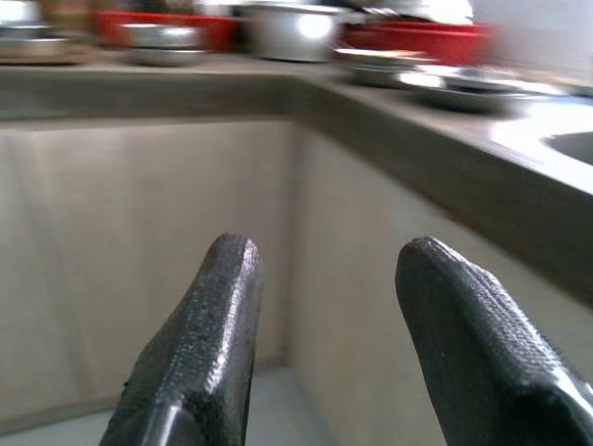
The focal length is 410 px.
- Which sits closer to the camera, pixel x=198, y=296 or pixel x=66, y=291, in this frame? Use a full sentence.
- Out of pixel x=198, y=296 and pixel x=66, y=291, closest to the camera is pixel x=198, y=296.
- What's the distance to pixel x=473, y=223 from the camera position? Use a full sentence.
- As far as I can tell, pixel x=473, y=223 is 17.8 inches from the camera.
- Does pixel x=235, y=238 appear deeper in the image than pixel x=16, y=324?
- no
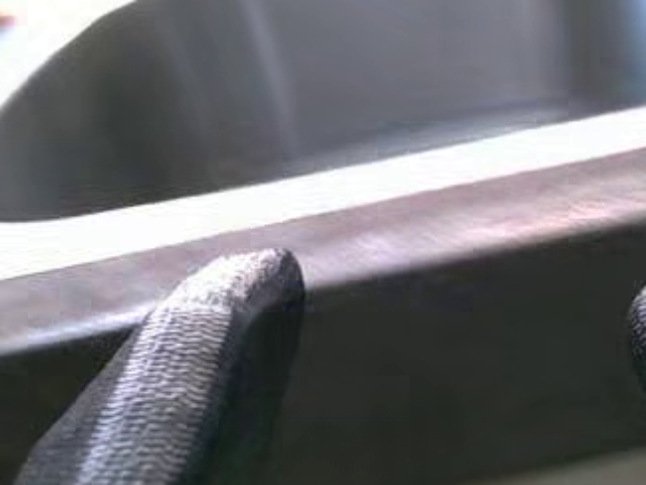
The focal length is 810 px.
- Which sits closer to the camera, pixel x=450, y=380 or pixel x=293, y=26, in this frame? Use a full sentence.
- Out of pixel x=450, y=380 and pixel x=293, y=26, closest to the camera is pixel x=450, y=380.
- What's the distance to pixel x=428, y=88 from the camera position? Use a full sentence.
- As far as I can tell, pixel x=428, y=88 is 26.3 inches from the camera.
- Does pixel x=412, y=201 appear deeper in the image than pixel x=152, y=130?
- no
